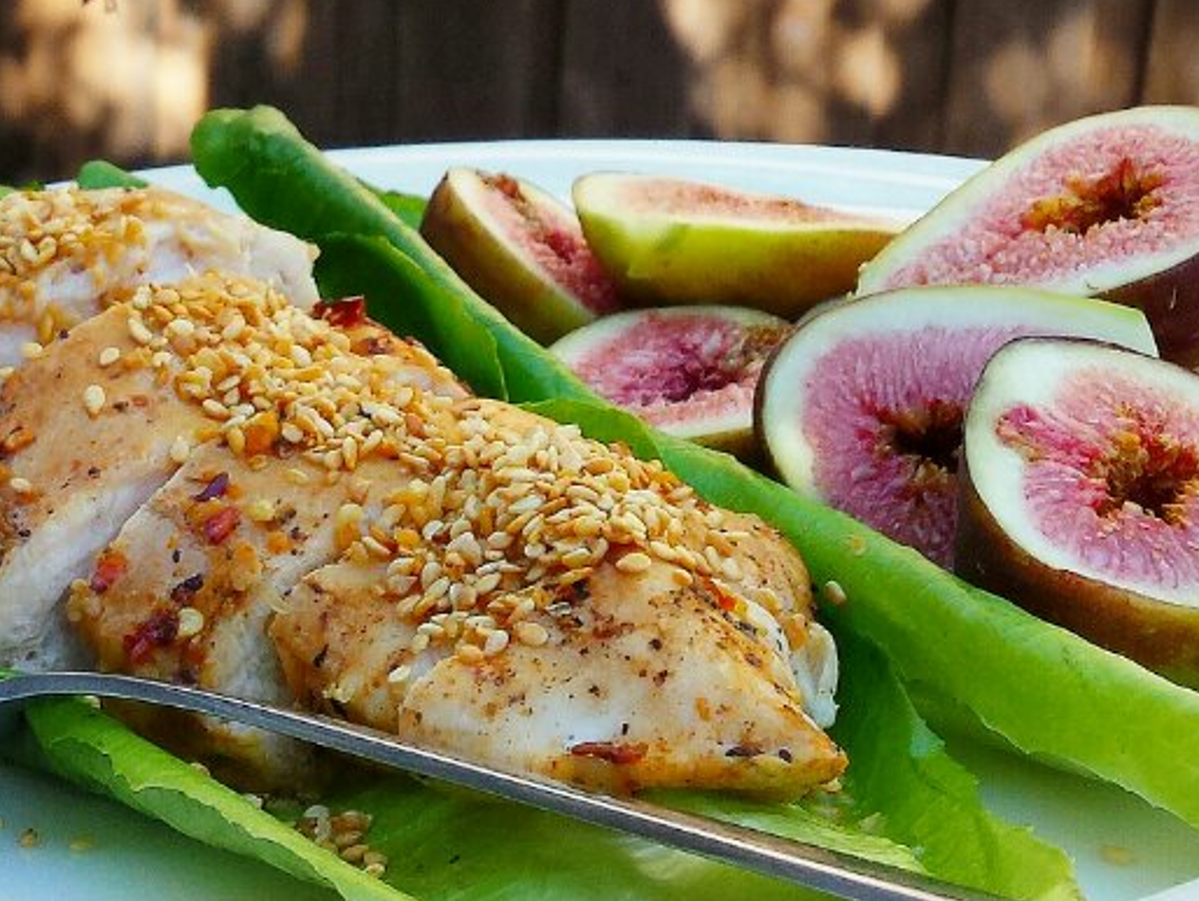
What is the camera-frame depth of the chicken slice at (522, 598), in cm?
46.3
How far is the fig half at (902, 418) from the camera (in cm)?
52.6
